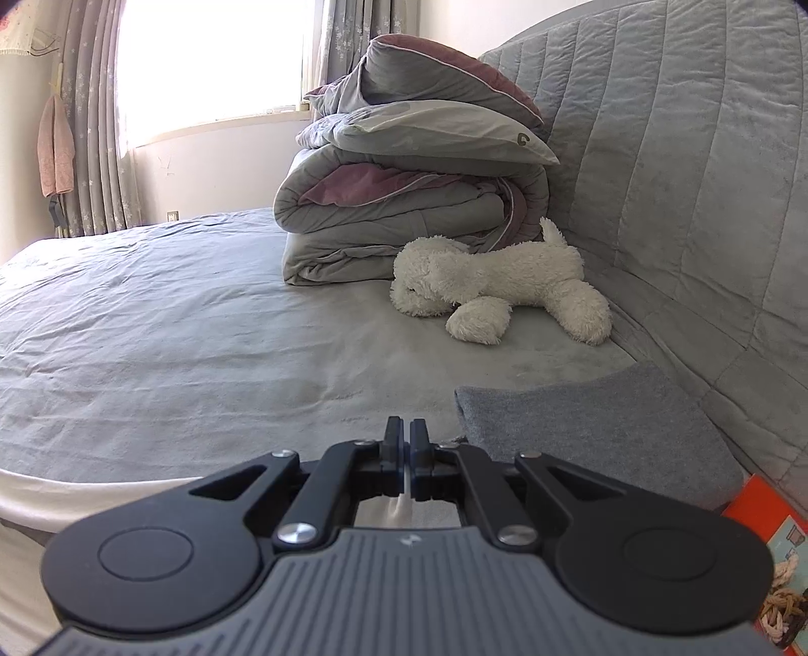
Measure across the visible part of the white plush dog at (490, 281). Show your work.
Actual size ≈ 28.2 cm
Edge pixels: (393, 281), (583, 281)
Apparent size = 583 − 393 = 190 px
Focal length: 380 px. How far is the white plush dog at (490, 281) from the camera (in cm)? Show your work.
Distance = focal length × actual size / apparent size = 380 × 28.2 / 190 = 56.4 cm
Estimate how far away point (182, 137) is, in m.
1.921
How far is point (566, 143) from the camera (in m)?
0.654
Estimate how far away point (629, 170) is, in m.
0.493
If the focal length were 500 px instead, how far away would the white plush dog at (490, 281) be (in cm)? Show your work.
Distance = focal length × actual size / apparent size = 500 × 28.2 / 190 = 74.2 cm
